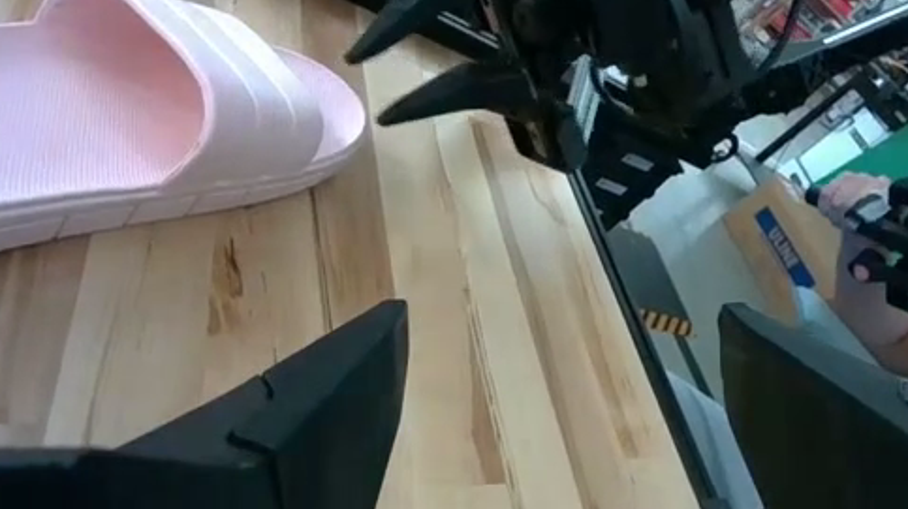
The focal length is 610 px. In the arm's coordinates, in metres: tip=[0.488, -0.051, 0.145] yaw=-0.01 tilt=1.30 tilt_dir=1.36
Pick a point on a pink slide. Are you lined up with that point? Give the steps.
Pink slide: at (113, 115)
Where the gripper would land if lowered vertically: below the image
Gap right in the image ≈ -0.121 m
Gap up in the image ≈ 0.141 m
Image right, in the arm's axes = (cos(yaw), sin(yaw)) = (cos(-0.01), sin(-0.01)) = (1.000, -0.010)
Image up, in the arm's axes = (-sin(yaw), cos(yaw)) = (0.010, 1.000)
Move = gap right · image right + gap up · image up = -0.121 · (1.000, -0.010) + 0.141 · (0.010, 1.000) = (-0.120, 0.142) m
Target = tip + move = (0.488, -0.051) + (-0.120, 0.142) = (0.368, 0.091) m
Length of the move = √((-0.120)² + 0.142²) = 0.186 m
Lined up (within 0.02 m)? 0.186 ≥ 0.02, so no
